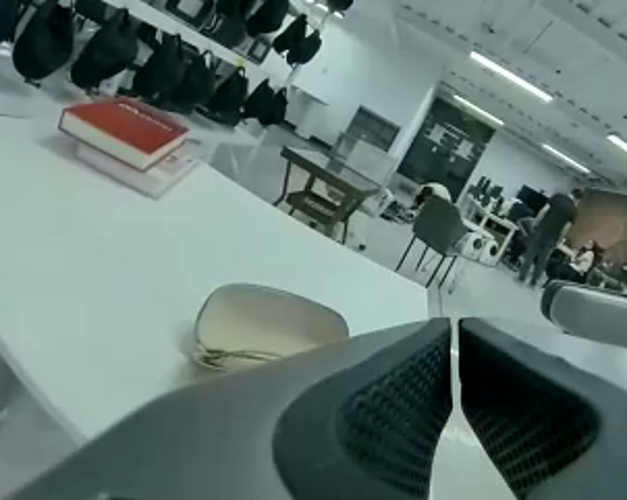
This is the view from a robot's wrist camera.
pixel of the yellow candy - No yellow candy in this image
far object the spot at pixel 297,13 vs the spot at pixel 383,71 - The spot at pixel 383,71
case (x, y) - 270,322
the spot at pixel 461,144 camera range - 3.8 m
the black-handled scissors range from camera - Not in view
